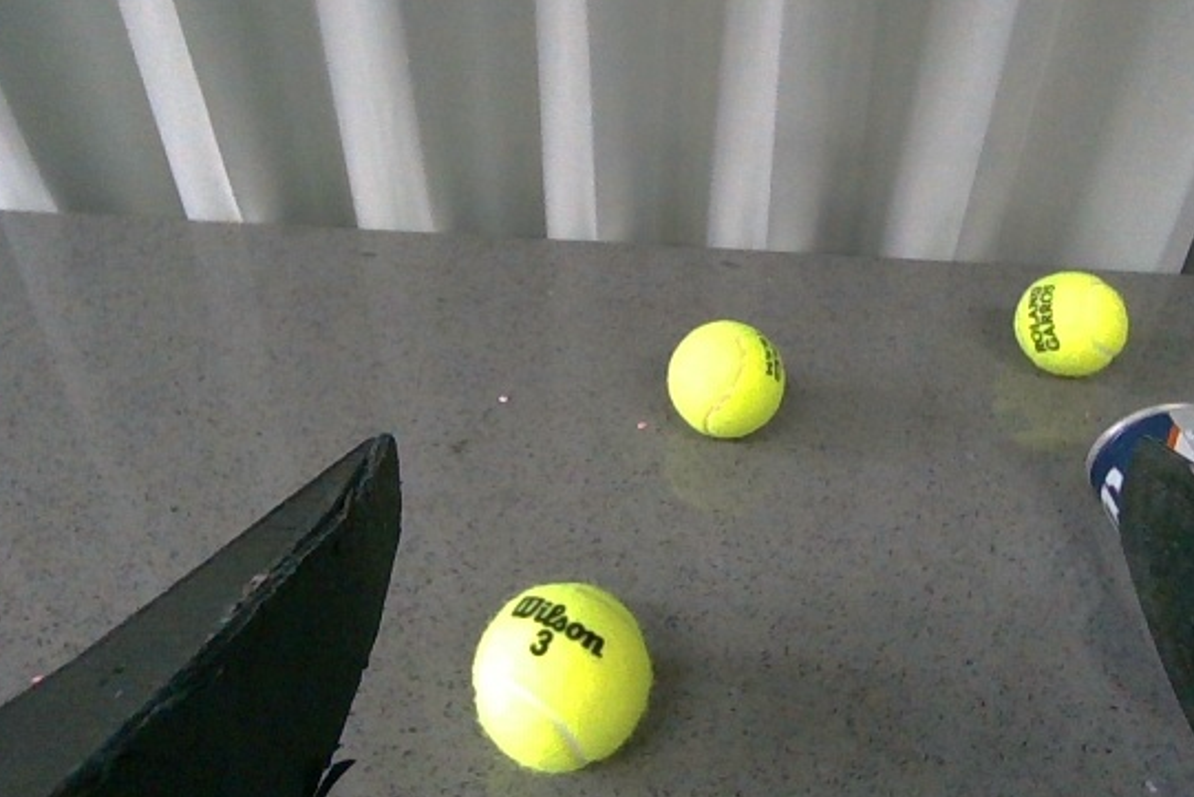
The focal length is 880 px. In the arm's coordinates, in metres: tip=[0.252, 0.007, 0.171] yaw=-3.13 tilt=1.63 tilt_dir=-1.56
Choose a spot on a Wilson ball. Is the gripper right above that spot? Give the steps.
Wilson ball: at (559, 676)
Spot straight below the gripper: below the picture
Gap right in the picture ≈ -0.044 m
Gap up in the picture ≈ 0.140 m
Picture right, in the arm's axes = (cos(yaw), sin(yaw)) = (cos(-3.13), sin(-3.13)) = (-1.000, -0.012)
Picture up, in the arm's axes = (-sin(yaw), cos(yaw)) = (0.012, -1.000)
Move = gap right · picture right + gap up · picture up = -0.044 · (-1.000, -0.012) + 0.140 · (0.012, -1.000) = (0.046, -0.139) m
New position = tip + move = (0.252, 0.007) + (0.046, -0.139) = (0.298, -0.132) m
Distance to move = √(0.046² + (-0.139)²) = 0.146 m
Lined up (within 0.02 m)? 0.146 ≥ 0.02, so no
